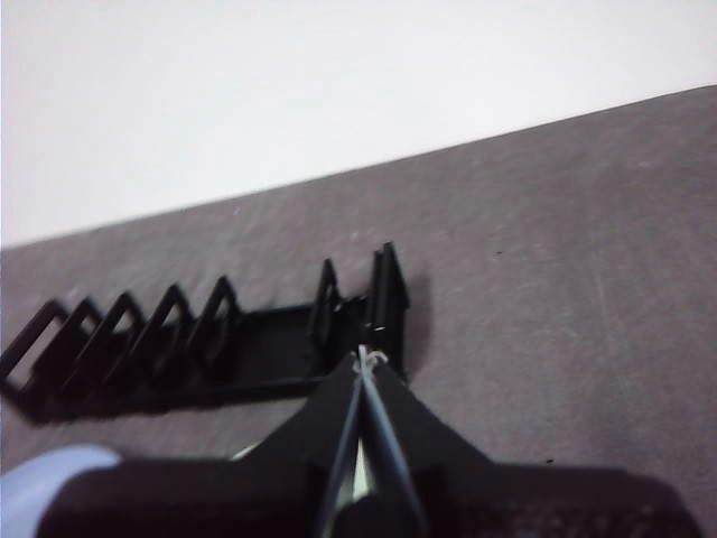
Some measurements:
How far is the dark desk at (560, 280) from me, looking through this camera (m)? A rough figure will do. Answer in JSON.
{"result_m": 0.49}

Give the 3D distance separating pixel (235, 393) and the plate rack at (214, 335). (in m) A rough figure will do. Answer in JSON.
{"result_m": 0.08}

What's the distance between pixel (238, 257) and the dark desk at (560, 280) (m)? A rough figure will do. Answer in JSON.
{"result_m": 0.41}

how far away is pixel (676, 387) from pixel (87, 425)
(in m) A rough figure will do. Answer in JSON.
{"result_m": 0.53}

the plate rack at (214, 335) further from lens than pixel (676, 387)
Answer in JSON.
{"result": true}

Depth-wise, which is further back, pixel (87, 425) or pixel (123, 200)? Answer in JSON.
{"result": "pixel (123, 200)"}

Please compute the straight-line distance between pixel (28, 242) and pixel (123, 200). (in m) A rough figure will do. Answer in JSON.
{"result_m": 0.22}

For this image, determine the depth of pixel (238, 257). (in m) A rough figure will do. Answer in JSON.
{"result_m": 0.69}

